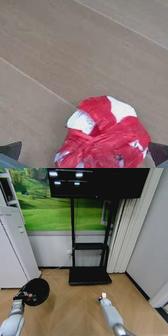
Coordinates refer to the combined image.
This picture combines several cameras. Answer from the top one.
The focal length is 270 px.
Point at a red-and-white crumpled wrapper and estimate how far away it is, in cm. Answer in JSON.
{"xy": [103, 137], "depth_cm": 22.6}
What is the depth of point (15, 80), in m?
0.296
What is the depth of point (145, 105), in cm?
28.8
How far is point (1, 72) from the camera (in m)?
0.299
